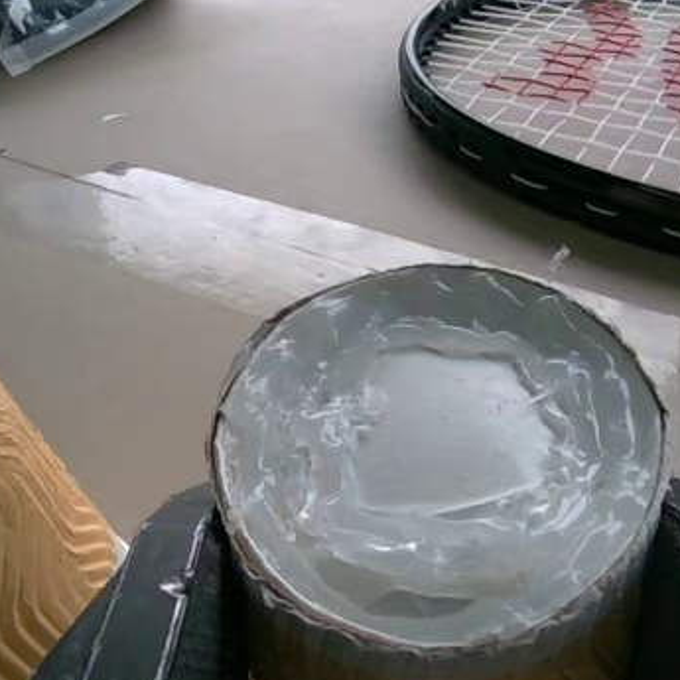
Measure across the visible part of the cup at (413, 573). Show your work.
Actual size ≈ 3.8 cm
Edges: (243, 573), (637, 573)
Apparent size = 637 − 243 = 394 px
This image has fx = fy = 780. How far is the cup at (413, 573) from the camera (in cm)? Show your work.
Distance from the camera = focal length × actual size / apparent size = 780 × 3.8 / 394 = 7.5 cm
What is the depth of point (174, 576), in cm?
7.4
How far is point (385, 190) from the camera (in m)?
0.266
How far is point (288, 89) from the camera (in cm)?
32.7
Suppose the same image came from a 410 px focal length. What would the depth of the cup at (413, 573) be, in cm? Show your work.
Distance from the camera = focal length × actual size / apparent size = 410 × 3.8 / 394 = 4.0 cm
